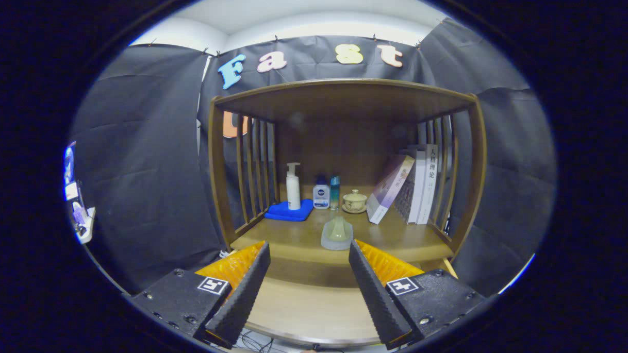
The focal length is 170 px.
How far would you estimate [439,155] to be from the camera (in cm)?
36.3

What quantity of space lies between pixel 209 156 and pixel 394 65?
127.9 cm

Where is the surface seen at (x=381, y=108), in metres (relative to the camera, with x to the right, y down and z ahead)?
(0.177, -0.204, 0.372)

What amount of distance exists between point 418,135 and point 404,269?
1.847 feet

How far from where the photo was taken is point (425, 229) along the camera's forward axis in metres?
0.367

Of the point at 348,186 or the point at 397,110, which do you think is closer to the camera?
the point at 397,110

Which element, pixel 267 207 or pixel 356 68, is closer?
pixel 267 207

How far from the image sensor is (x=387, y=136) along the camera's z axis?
0.530 metres

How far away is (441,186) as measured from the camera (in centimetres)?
35.0

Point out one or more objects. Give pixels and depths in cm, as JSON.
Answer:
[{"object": "folded blue cloth", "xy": [290, 212], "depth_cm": 51.3}, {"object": "slim teal bottle", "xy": [334, 191], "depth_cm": 57.7}, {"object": "wooden cabinet", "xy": [345, 101], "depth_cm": 33.6}, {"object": "white pump bottle", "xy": [293, 187], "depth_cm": 56.1}, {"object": "cream lidded cup", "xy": [355, 201], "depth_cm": 52.0}]

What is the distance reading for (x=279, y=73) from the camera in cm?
92.6

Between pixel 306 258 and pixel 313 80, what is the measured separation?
39.4cm

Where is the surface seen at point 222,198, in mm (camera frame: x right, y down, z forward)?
(-205, 55, 331)

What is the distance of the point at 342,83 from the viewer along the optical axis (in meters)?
0.238

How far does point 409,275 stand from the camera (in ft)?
0.238

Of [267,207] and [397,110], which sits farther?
[267,207]

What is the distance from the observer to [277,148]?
62.5 centimetres

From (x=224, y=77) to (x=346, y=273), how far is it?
1532mm
